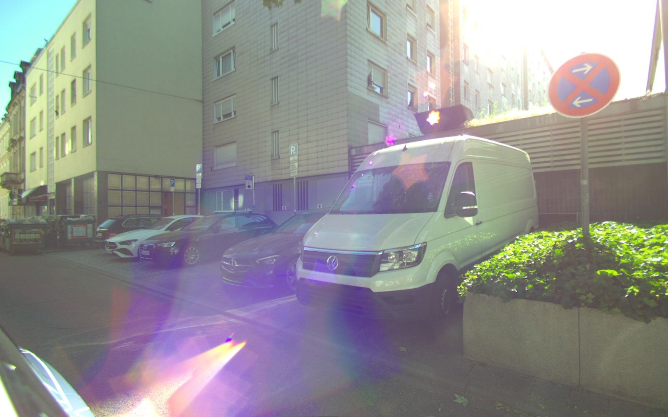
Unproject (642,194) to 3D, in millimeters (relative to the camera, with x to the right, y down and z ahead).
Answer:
(8594, -354, 9521)

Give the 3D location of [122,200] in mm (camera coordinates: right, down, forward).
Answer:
(-11521, -389, 19404)

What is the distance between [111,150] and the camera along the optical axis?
18.8 m

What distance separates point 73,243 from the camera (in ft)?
49.0

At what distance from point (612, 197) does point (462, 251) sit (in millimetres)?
8517

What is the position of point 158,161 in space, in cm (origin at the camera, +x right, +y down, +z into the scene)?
(-1015, -263, 2063)

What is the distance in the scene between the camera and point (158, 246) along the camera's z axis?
9.45m

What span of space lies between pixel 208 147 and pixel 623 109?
2027 centimetres

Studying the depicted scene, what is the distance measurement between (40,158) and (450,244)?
33.6 metres

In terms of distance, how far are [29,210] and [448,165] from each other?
38366 mm

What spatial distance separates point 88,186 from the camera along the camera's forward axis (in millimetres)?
20620

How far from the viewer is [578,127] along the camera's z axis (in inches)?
385

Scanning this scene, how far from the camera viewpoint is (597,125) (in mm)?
9488

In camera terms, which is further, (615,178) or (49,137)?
(49,137)

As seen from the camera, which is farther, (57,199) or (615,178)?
(57,199)

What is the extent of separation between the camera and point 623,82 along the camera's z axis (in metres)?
3.18

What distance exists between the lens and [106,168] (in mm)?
18560

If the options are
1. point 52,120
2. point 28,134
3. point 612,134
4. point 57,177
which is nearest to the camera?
point 612,134

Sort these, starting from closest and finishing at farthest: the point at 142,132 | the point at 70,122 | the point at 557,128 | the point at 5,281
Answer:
the point at 5,281 → the point at 557,128 → the point at 142,132 → the point at 70,122

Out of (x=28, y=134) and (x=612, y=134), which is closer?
(x=612, y=134)

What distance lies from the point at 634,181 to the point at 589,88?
340 inches

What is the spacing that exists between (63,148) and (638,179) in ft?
97.0

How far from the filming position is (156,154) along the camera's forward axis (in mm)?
20599
